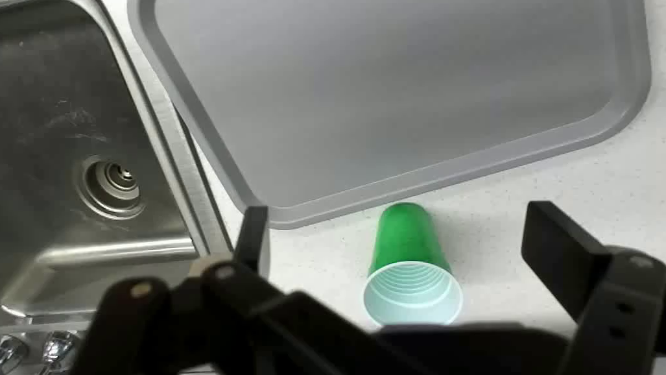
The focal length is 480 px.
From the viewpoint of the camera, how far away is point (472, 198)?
0.506 meters

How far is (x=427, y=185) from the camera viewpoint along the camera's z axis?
49.8 cm

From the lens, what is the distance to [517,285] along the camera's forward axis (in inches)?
22.00

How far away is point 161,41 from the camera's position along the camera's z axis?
43.4cm

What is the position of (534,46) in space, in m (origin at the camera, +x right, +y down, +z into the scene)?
(0.174, -0.123, 0.420)

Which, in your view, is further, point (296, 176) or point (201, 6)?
point (296, 176)

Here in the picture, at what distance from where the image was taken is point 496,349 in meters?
0.095

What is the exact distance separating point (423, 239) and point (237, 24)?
26.6 cm

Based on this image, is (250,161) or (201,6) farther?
(250,161)

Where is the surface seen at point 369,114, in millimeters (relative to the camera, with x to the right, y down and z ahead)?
(36, -71, 465)

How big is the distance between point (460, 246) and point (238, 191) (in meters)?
0.253

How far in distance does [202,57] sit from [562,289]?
1.274 ft

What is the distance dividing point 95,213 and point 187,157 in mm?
161

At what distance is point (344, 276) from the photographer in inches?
22.79

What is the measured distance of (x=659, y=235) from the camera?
19.98 inches

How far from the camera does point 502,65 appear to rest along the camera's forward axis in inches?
16.94

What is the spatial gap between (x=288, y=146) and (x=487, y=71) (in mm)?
203

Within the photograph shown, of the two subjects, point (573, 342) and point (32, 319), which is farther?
point (32, 319)

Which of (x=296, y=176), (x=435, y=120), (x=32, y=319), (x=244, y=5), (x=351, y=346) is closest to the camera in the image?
(x=351, y=346)

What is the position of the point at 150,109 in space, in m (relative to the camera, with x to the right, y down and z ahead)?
(-0.186, -0.079, 0.472)

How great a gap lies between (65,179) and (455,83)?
0.448 meters

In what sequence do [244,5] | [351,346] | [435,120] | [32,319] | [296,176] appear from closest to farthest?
1. [351,346]
2. [244,5]
3. [435,120]
4. [296,176]
5. [32,319]

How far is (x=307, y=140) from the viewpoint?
48.5 centimetres
